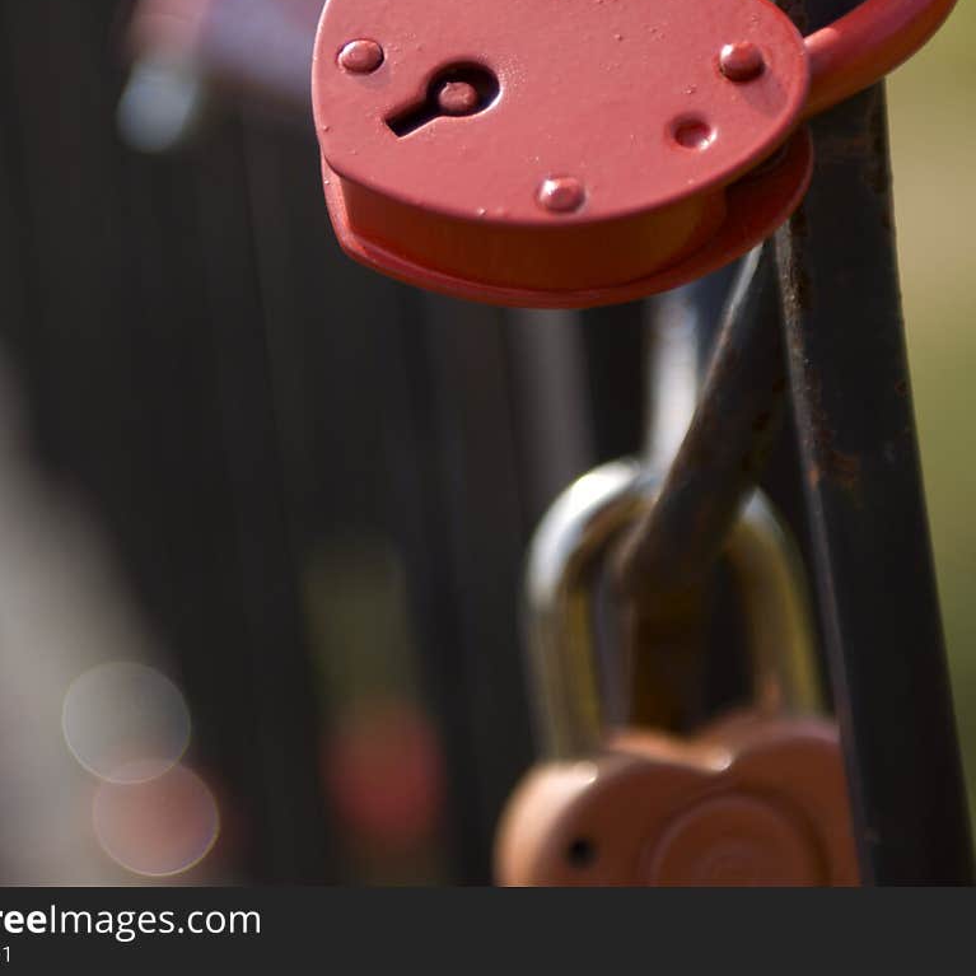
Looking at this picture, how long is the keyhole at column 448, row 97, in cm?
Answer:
About 1.2 centimetres.
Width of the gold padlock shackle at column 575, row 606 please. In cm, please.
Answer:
3.6 centimetres wide.
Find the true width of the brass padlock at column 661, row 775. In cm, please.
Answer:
4.5 centimetres wide.
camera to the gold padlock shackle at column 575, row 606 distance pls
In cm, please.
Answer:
About 42.3 centimetres from the camera.
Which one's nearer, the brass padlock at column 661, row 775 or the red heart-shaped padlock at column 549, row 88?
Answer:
The red heart-shaped padlock is the nearer one.
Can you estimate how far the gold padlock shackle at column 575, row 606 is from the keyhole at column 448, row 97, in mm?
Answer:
Estimated: 138 millimetres.
